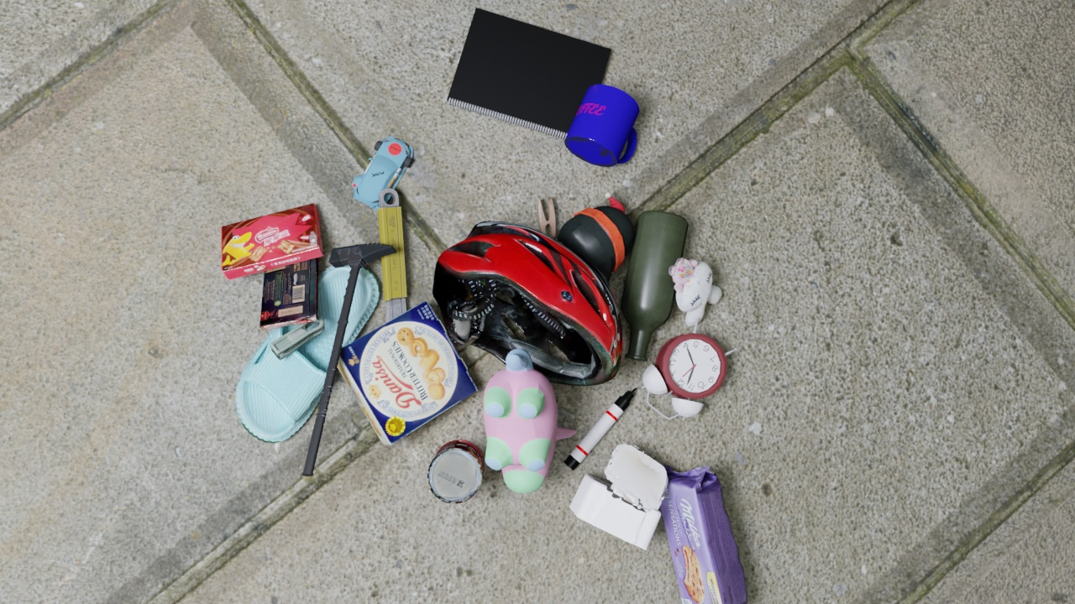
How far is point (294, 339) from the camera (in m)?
0.995
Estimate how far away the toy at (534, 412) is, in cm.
98.0
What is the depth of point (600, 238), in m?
1.020
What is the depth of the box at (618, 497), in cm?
103.9
